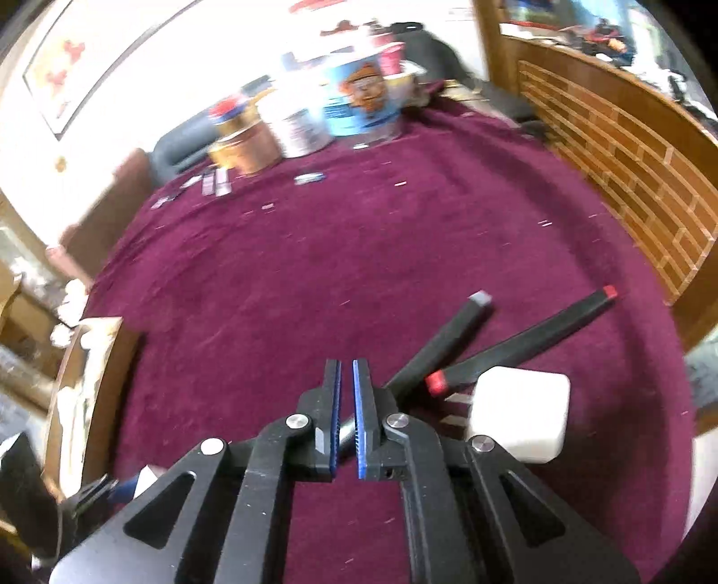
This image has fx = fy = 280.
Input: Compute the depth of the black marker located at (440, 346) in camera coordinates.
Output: ~15.6 cm.
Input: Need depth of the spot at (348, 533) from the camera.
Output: ~11.6 cm.
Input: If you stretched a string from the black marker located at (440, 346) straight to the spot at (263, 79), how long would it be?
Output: ~152.7 cm.
